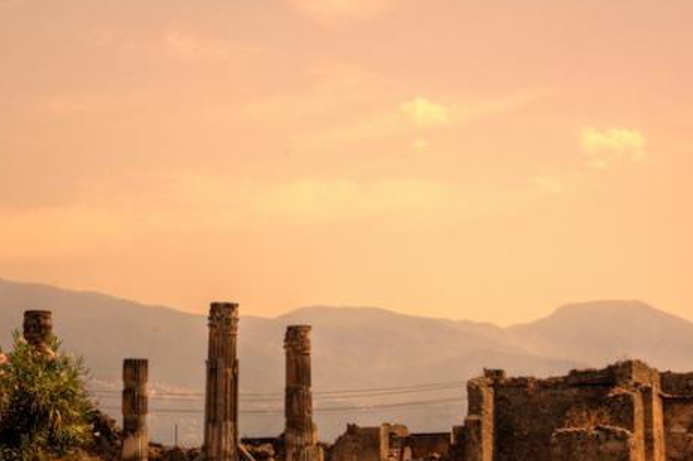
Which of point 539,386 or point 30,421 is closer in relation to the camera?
point 30,421

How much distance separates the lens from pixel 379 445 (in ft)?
126

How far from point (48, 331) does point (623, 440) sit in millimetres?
9562

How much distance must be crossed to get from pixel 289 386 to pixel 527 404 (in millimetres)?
5381

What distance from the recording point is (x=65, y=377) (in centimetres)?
1718

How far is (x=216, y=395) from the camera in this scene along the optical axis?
27283 millimetres

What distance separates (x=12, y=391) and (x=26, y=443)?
636mm

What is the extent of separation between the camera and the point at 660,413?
1034 inches

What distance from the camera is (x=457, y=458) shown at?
1246 inches

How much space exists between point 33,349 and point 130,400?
12.8 metres

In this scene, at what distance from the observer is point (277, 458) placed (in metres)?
34.6

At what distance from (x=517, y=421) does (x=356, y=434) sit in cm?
798

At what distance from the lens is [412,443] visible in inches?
1566

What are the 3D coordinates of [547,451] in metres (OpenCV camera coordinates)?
(4.30, 4.73, 31.21)

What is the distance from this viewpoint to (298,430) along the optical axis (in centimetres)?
2965

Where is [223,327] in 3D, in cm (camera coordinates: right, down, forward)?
(-233, 183, 2740)

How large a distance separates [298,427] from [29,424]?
1328 cm

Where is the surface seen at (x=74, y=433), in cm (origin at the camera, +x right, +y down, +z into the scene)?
(-321, 239, 1702)

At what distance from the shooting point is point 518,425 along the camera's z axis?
31.7 m
